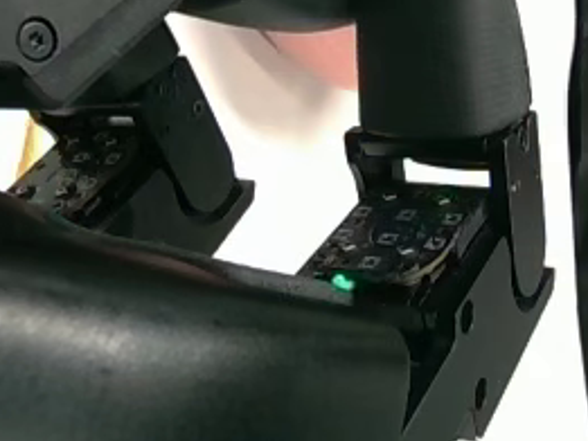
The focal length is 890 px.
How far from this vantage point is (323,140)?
32.0cm

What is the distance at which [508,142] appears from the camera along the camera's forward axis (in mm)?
120

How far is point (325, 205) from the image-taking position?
12.28 inches

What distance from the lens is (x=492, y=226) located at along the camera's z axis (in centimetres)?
12.4

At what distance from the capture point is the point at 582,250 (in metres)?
0.864

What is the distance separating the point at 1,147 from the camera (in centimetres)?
20.1
